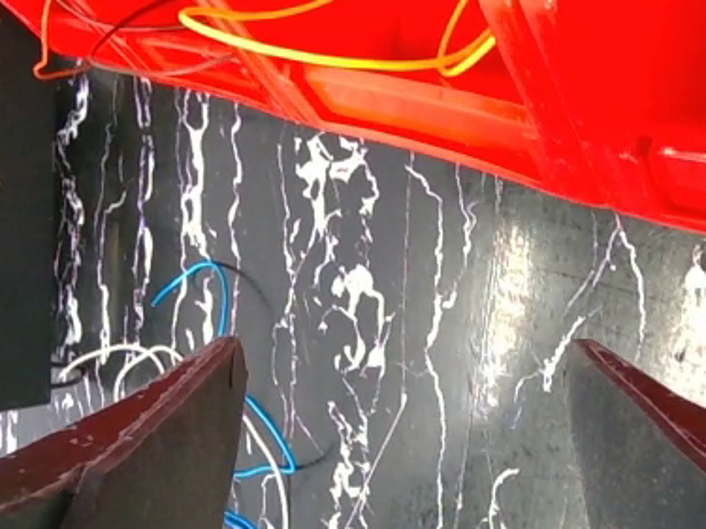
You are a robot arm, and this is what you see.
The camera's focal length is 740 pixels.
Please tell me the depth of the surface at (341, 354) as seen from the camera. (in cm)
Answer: ~30.0 cm
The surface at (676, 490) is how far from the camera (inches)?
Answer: ~3.4 in
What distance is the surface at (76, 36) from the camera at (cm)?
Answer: ~38.0 cm
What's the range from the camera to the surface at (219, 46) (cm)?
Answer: ~26.9 cm
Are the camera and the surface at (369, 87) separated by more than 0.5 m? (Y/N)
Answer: N
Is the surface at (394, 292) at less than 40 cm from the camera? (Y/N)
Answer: Y
